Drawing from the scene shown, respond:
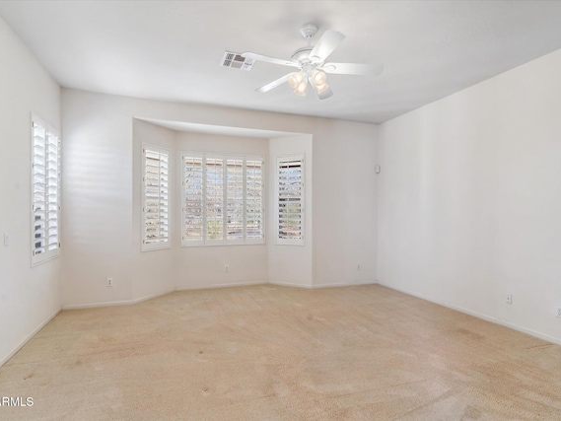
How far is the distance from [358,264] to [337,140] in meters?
2.23

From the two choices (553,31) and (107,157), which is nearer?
(553,31)

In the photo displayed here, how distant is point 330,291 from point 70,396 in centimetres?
382

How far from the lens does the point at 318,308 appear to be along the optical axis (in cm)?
443

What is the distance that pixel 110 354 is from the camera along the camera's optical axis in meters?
2.98

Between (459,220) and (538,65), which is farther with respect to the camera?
(459,220)

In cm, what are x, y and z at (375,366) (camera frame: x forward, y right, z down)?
(278, 81, 133)

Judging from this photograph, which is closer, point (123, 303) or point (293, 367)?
point (293, 367)

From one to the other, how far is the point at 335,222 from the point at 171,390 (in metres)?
3.90

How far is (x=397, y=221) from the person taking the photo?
5.48 metres

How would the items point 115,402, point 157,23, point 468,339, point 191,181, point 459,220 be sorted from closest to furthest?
1. point 115,402
2. point 157,23
3. point 468,339
4. point 459,220
5. point 191,181

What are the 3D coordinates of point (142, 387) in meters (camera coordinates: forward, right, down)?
(2.43, -1.04, 1.33)

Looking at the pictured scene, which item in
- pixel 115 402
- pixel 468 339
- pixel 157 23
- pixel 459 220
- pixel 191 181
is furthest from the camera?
pixel 191 181

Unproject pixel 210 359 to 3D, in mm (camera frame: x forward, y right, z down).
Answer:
(2900, -626, 1330)

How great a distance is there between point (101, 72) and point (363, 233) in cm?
461

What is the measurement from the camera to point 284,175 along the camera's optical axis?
5.72 metres

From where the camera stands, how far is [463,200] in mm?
4280

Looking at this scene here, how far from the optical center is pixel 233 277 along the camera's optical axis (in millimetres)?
5623

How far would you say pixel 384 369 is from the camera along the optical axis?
273cm

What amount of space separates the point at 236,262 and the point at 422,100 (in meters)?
3.87

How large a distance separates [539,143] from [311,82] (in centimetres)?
254

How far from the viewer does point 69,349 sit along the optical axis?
3.08 metres

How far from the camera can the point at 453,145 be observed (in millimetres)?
4436
